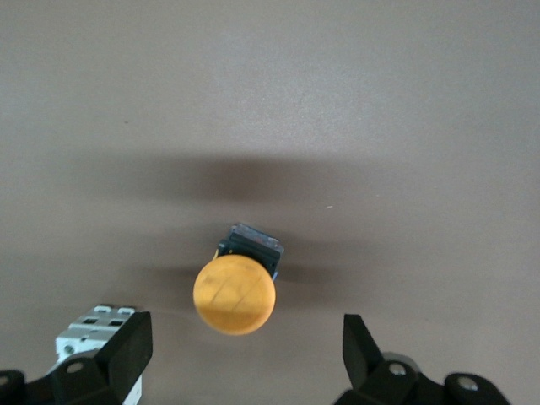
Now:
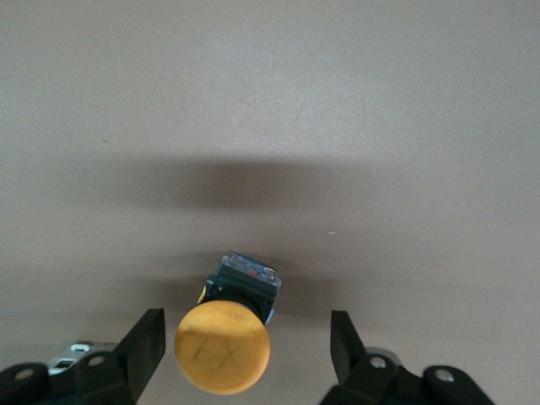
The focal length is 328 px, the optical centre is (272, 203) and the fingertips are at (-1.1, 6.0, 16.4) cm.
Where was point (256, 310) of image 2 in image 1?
[264, 266]
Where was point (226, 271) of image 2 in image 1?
[235, 237]
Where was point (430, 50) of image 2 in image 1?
[419, 41]
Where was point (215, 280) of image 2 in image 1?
[226, 243]
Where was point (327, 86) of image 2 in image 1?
[327, 74]
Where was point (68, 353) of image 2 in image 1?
[92, 313]
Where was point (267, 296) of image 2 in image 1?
[272, 259]
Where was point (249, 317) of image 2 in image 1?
[258, 269]
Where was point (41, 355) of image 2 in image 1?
[69, 314]
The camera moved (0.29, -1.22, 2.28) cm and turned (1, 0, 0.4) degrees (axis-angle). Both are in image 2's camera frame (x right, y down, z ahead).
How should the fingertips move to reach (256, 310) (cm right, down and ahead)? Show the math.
Match in image 1: (264, 266)
Lens distortion: small
With the camera's turn undone = (264, 266) rotated by (-1, 0, -0.4) degrees = (264, 272)
Disparity in y = 272 − 310 = -38 px
Pixels from centre = 272 − 203 = 69 px
Depth = (focal length × move down − pixels from centre × move ahead) ÷ disparity = (328 × (-1.22) − 69 × 2.28) ÷ (-38) = (-400.16 − 157.32) ÷ (-38) = -557.48 ÷ (-38) = 14.7 cm
Right of the camera = (x − centre x) × depth ÷ focal length = (256 − 272) × 14.7 ÷ 328 = -0.7 cm
Down from the camera = (y − centre y) × depth ÷ focal length = (310 − 203) × 14.7 ÷ 328 = 4.8 cm
From the fingertips = (right, down, depth) − fingertips = (-0.7, 4.8, 14.7) − (-1.1, 6.0, 16.4) = (0.4, -1.2, -1.7) cm
If I closed now, would that point be between the fingertips? maybe
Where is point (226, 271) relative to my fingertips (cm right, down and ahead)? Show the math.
Match in image 1: (235, 237)
Lens distortion: small
With the camera's turn undone = (235, 237) rotated by (-1, 0, -0.4) degrees = (235, 243)
Disparity in y = 243 − 271 = -28 px
Pixels from centre = 243 − 203 = 40 px
Depth = (focal length × move down − pixels from centre × move ahead) ÷ disparity = (328 × (-1.22) − 40 × 2.28) ÷ (-28) = (-400.16 − 91.2) ÷ (-28) = -491.36 ÷ (-28) = 17.5 cm
Right of the camera = (x − centre x) × depth ÷ focal length = (226 − 272) × 17.5 ÷ 328 = -2.5 cm
Down from the camera = (y − centre y) × depth ÷ focal length = (271 − 203) × 17.5 ÷ 328 = 3.6 cm
From the fingertips = (right, down, depth) − fingertips = (-2.5, 3.6, 17.5) − (-1.1, 6.0, 16.4) = (-1.4, -2.4, 1.1) cm
If I closed now, would that point be between the fingertips? no
